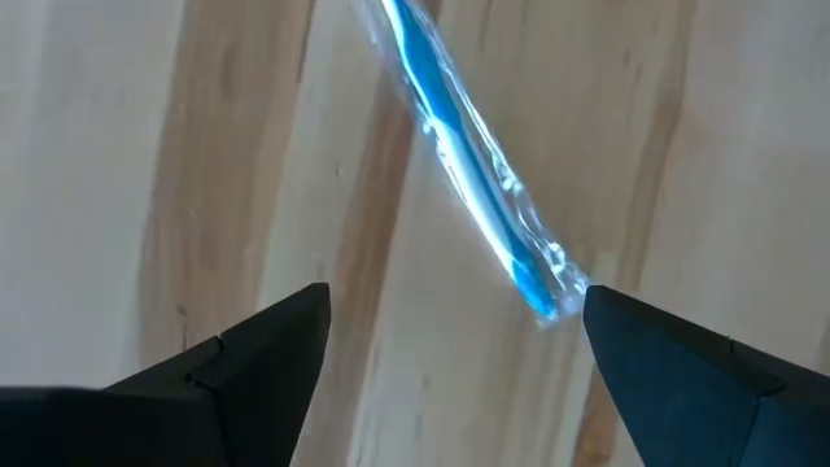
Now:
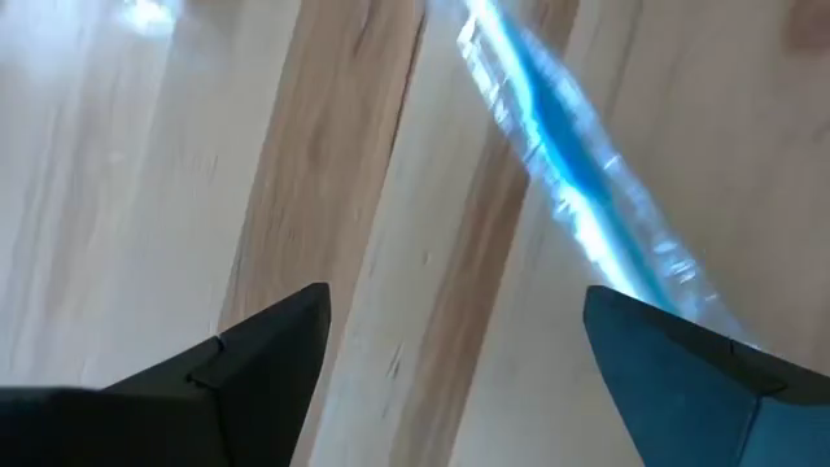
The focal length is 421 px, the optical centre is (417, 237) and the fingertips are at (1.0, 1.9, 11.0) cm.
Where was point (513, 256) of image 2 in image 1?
[410, 170]
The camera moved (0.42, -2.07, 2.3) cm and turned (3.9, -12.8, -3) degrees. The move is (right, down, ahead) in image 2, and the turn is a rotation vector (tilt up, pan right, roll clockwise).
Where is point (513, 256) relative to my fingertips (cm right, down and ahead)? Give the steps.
In image 1: (410, 170)
Lens distortion: small
With the camera's turn undone = (410, 170) rotated by (-3.9, 12.8, 3) degrees = (508, 200)
Disparity in y = 200 − 256 = -56 px
Pixels from centre = 200 − 237 = -37 px
Depth = (focal length × move down − pixels from centre × move ahead) ÷ disparity = (421 × (-2.07) − (-37) × 2.3) ÷ (-56) = (-871.47 − (-85.1)) ÷ (-56) = -786.37 ÷ (-56) = 14.0 cm
Right of the camera = (x − centre x) × depth ÷ focal length = (513 − 417) × 14.0 ÷ 421 = 3.2 cm
Down from the camera = (y − centre y) × depth ÷ focal length = (256 − 237) × 14.0 ÷ 421 = 0.6 cm
From the fingertips = (right, down, depth) − fingertips = (3.2, 0.6, 14.0) − (1.0, 1.9, 11.0) = (2.2, -1.3, 3.0) cm
Between the fingers? no
